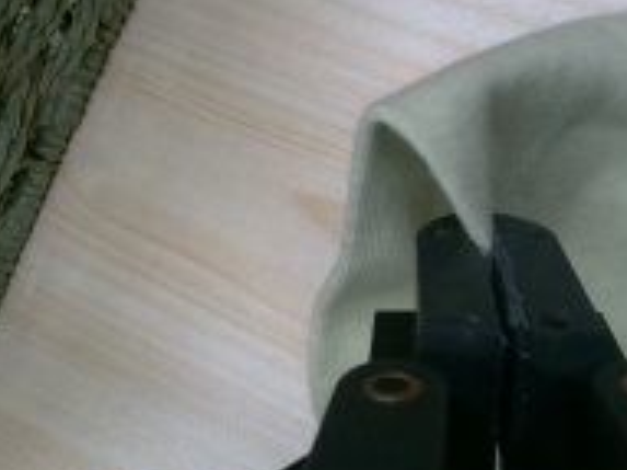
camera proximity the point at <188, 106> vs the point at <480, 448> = point at <480, 448>
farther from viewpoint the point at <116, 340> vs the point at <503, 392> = point at <116, 340>
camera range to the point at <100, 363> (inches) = 6.5
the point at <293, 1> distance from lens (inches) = 6.2
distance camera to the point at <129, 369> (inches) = 6.5
